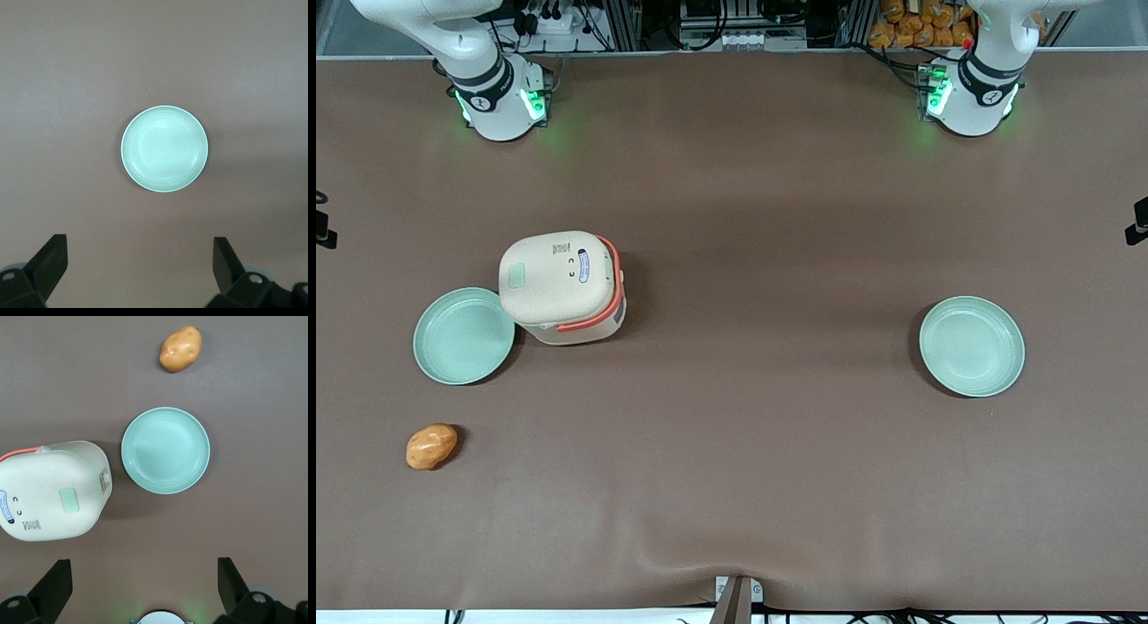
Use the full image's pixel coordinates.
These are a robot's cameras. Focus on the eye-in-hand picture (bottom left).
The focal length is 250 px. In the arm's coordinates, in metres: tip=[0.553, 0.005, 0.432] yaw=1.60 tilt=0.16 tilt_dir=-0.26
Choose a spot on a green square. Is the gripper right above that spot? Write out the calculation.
Green square: pixel (70, 499)
Spot straight below the gripper: (167, 441)
Offset right in the picture ~ -0.161 m
Offset up in the picture ~ -0.066 m
Picture right, in the arm's axes = (cos(yaw), sin(yaw)) = (cos(1.60), sin(1.60)) = (-0.029, 1.000)
Picture up, in the arm's axes = (-sin(yaw), cos(yaw)) = (-1.000, -0.029)
Move = offset right * picture right + offset up * picture up = -0.161 * (-0.029, 1.000) + (-0.066) * (-1.000, -0.029) = (0.071, -0.159) m
New position = tip + move = (0.553, 0.005) + (0.071, -0.159) = (0.624, -0.154) m
Length of the move = sqrt(0.071**2 + (-0.159)**2) = 0.174 m
Lined up (within 0.02 m)? 0.174 >= 0.02, so no
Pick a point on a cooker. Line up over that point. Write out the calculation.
Cooker: pixel (50, 490)
Spot straight below the gripper: (167, 441)
Offset right in the picture ~ -0.192 m
Offset up in the picture ~ -0.049 m
Picture right, in the arm's axes = (cos(yaw), sin(yaw)) = (cos(1.60), sin(1.60)) = (-0.029, 1.000)
Picture up, in the arm's axes = (-sin(yaw), cos(yaw)) = (-1.000, -0.029)
Move = offset right * picture right + offset up * picture up = -0.192 * (-0.029, 1.000) + (-0.049) * (-1.000, -0.029) = (0.055, -0.191) m
New position = tip + move = (0.553, 0.005) + (0.055, -0.191) = (0.608, -0.186) m
Length of the move = sqrt(0.055**2 + (-0.191)**2) = 0.199 m
Lined up before moving (within 0.02 m)? 0.199 >= 0.02, so no
